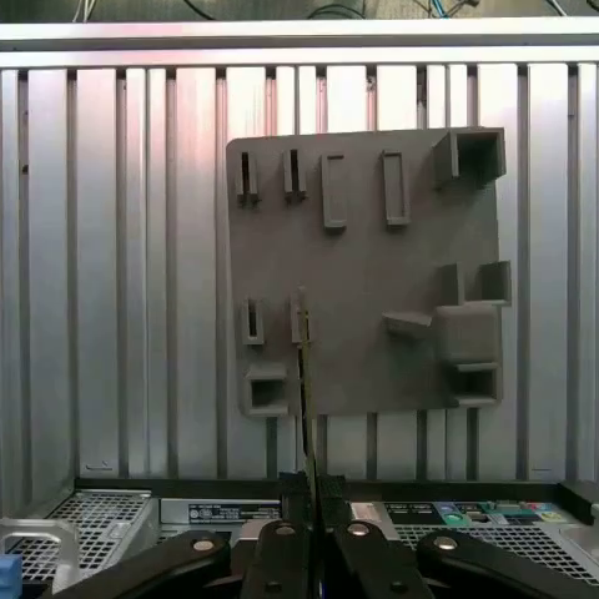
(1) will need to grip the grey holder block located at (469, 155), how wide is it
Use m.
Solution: ~0.048 m
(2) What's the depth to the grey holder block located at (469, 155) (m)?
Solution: ~0.375 m
